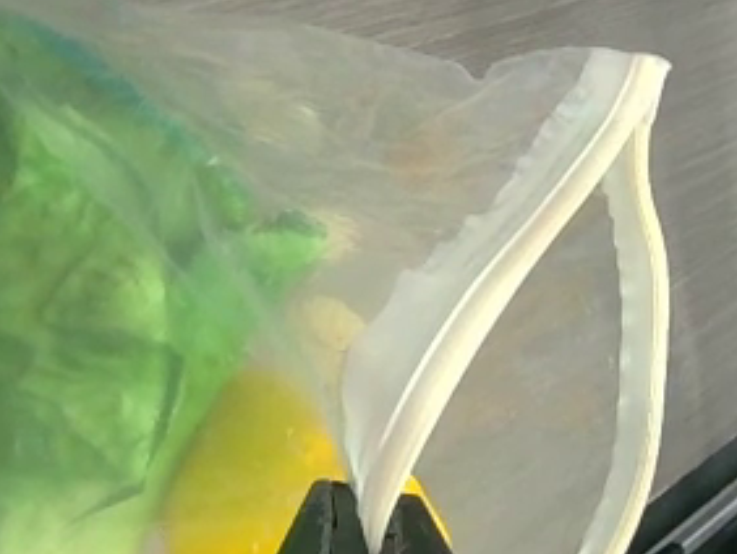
The z-distance from the camera to the point at (722, 121) is 25 inches.
The z-distance from the camera to the point at (375, 539) is 5 inches.
The z-distance from the camera to the point at (343, 537) is 5 inches.
The z-distance from the camera to the point at (11, 356) is 9 inches.
The z-distance from the camera to the point at (733, 97) is 25 inches.
The z-distance from the camera to the point at (393, 406) is 5 inches.
